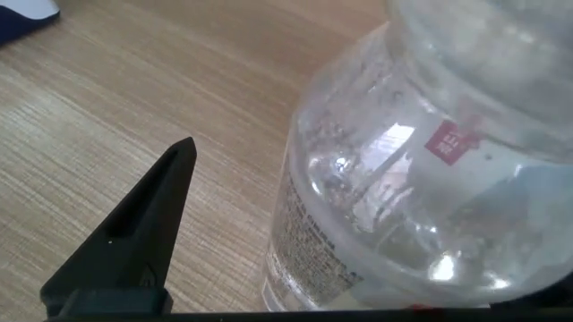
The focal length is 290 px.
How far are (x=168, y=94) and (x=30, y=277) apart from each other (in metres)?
0.156

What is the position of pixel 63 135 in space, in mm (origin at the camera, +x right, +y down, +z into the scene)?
(-170, -19, 220)

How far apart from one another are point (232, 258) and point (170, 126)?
0.380ft

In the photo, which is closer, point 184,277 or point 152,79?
point 184,277

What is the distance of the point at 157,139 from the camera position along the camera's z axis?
226 millimetres

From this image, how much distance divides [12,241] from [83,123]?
93 mm

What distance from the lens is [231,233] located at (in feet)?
0.651

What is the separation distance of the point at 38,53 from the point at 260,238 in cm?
25.7

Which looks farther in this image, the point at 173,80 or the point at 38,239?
the point at 173,80

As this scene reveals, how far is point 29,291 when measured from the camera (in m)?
0.166

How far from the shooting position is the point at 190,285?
18.0 centimetres

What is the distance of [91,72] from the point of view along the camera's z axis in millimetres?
251

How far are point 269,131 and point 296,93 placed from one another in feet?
0.153

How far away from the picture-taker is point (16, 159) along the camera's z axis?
0.681ft

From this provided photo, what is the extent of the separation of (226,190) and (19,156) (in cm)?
15.2

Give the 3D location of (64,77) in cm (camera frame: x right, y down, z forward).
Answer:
(-18.9, -7.1, 24.6)

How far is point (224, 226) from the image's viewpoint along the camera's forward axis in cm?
20.0

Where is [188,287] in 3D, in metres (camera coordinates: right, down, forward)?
(-0.060, 0.079, 0.179)

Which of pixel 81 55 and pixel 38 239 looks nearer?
pixel 38 239

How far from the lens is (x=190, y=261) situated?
0.609 feet

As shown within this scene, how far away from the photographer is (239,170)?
0.220 meters
